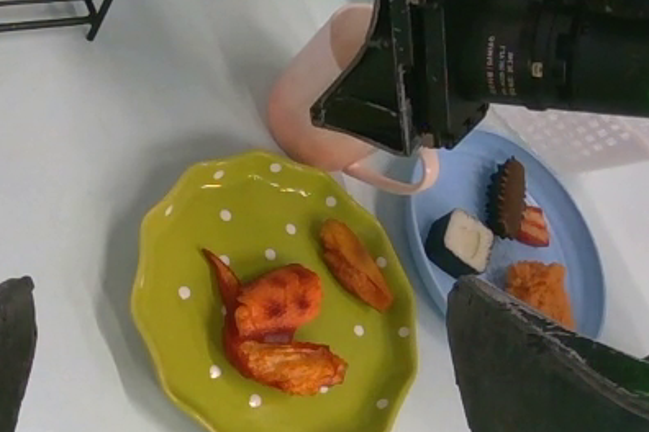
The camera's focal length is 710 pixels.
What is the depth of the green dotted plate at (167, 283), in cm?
42.4
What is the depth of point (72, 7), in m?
0.463
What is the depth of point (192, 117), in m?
0.473
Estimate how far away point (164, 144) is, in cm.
45.2
